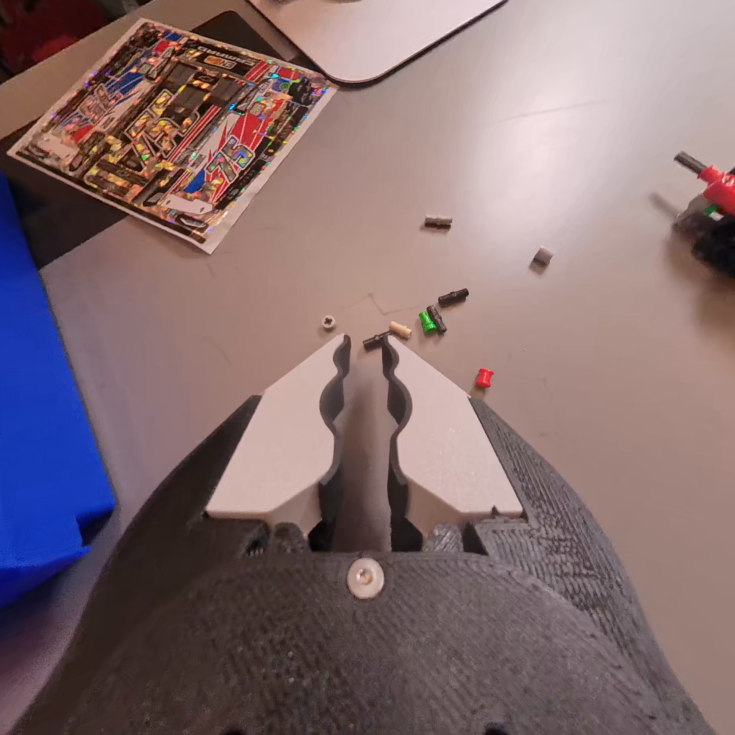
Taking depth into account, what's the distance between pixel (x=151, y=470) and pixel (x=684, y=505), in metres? 0.253 m
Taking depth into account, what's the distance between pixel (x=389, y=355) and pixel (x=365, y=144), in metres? 0.168 m
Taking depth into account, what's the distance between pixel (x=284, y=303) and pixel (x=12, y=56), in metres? 1.743 m
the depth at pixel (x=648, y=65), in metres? 0.202 m
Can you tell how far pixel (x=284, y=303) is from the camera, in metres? 0.181 m
